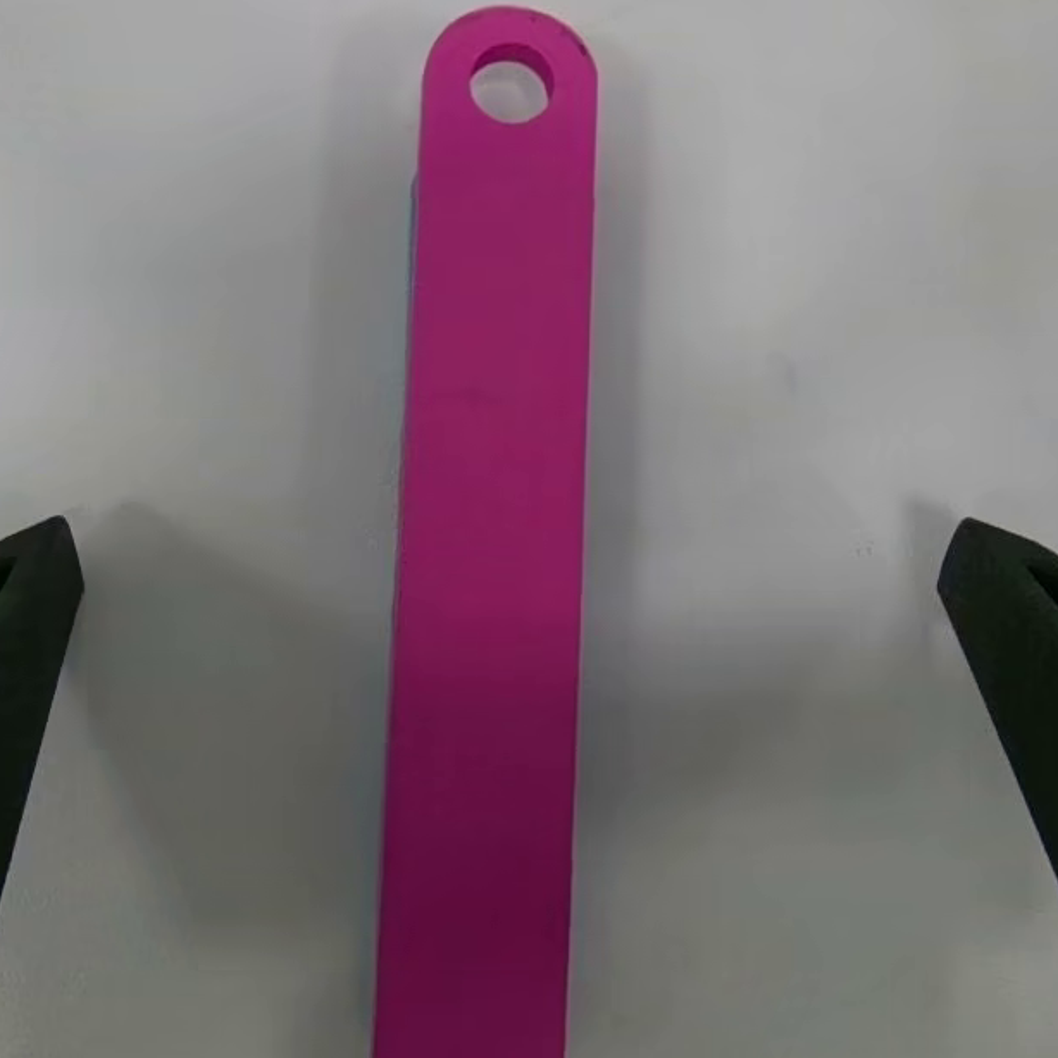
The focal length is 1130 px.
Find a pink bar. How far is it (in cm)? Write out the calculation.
Location: (483, 695)
Endpoints: (394, 602), (579, 610)
Size in the image = √((579 - 394)² + (610 - 602)²) = 185 px
Physical size ≈ 2.0 cm
Depth = focal length · physical size / size in the image = 1130 · 2.0 / 185 = 12.2 cm
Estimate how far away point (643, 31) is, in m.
0.15
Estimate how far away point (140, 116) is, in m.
0.14
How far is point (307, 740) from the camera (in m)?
0.13
